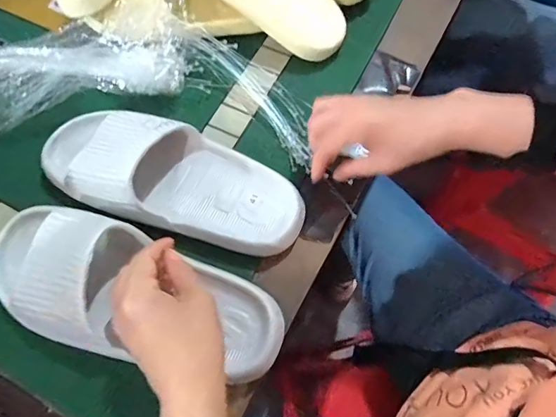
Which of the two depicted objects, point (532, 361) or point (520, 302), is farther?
point (520, 302)

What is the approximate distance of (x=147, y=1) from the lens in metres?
0.446

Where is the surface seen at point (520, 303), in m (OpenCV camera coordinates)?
(0.277, 0.109, 0.464)

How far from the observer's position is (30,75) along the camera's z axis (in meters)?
0.431

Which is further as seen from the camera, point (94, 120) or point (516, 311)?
point (516, 311)

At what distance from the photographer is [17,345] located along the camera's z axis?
1.144 feet

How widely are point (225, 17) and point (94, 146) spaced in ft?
0.727

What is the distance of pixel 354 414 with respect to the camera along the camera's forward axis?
0.547m

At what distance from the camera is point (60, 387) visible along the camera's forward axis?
0.344 metres

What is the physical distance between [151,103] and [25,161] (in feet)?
0.469

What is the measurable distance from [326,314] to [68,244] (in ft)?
2.571

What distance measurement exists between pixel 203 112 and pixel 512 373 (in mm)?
390

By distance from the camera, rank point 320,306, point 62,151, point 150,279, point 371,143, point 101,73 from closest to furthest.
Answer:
point 150,279, point 371,143, point 62,151, point 101,73, point 320,306

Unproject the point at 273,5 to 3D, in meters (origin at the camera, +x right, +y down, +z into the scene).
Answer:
(-0.005, -0.228, 0.442)

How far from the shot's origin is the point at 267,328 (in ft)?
1.107

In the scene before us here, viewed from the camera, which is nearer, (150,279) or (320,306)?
(150,279)

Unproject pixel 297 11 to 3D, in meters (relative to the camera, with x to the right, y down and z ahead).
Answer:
(0.022, -0.223, 0.447)

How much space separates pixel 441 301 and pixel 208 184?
1.037 feet

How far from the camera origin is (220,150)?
399 millimetres

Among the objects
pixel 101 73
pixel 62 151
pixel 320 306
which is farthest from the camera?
pixel 320 306

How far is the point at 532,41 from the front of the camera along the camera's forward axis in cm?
57.2

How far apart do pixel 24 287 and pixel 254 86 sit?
0.947ft

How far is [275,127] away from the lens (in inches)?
16.80
